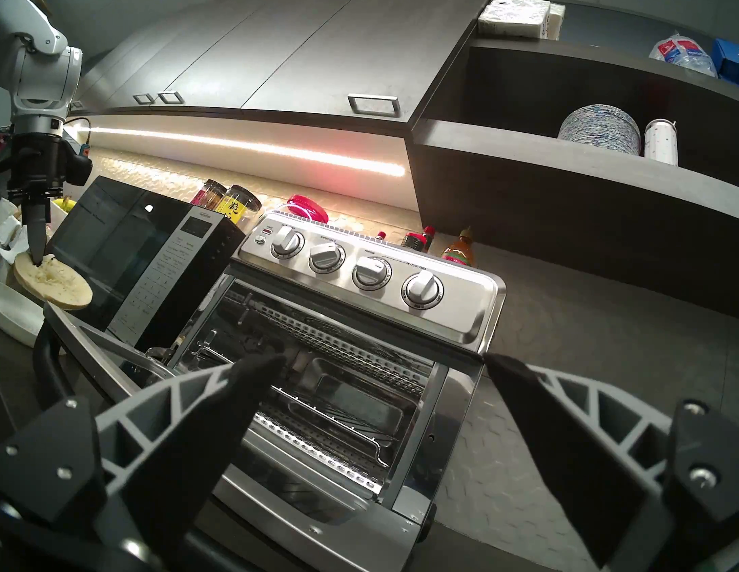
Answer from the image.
I want to know how far pixel 599,267 is from the camera. Use inches. 26.8 in
Is pixel 328,115 farther from the camera than pixel 185,185? no
How far away from the viewer does pixel 216,364 sit? Use inches. 17.6 in
camera to pixel 533,189 distance pls
Use inches. 22.8 in
Pixel 533,189 and pixel 328,115: distance? Use inches. 17.2 in
Between pixel 600,508 and pixel 282,562, which is at greater depth? pixel 282,562
